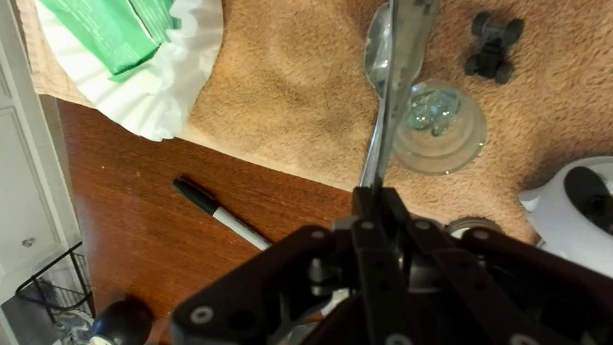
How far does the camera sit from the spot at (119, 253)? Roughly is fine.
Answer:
Depth: 43 cm.
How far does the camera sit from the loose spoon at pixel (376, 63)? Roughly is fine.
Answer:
Depth: 23 cm.
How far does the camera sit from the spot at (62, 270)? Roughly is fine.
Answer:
Depth: 171 cm.
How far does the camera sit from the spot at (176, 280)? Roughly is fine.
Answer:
Depth: 42 cm.
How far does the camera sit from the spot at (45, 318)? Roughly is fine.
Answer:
Depth: 170 cm.
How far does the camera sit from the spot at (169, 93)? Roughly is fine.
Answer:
Depth: 23 cm.
